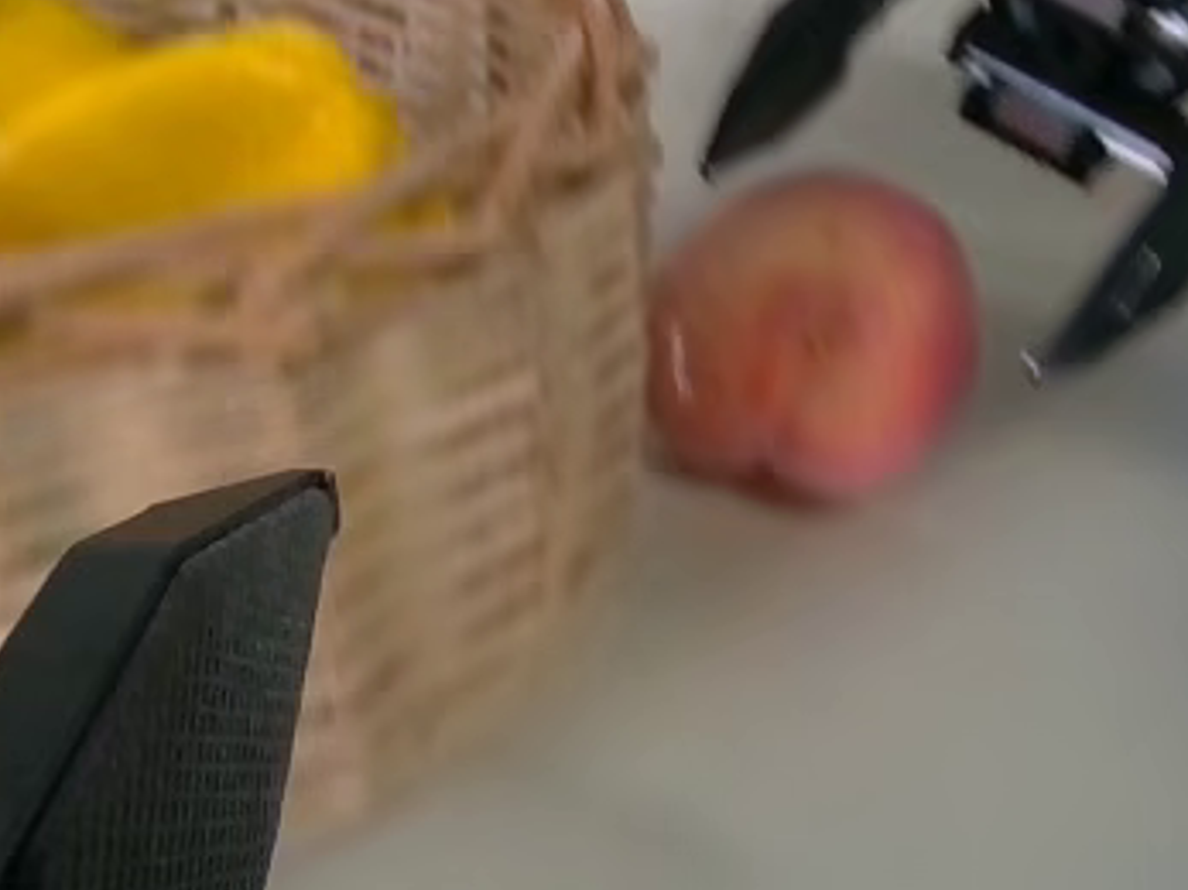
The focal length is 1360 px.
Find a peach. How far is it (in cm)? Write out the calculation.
Position in the image: (813, 316)
Edges: (811, 172), (811, 498)
Apparent size = 498 - 172 = 326 px
Real size ≈ 6.6 cm
Depth = focal length · real size / apparent size = 1360 · 6.6 / 326 = 27.5 cm
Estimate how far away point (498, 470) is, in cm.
20.1
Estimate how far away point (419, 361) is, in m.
0.175
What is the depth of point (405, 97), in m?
0.292
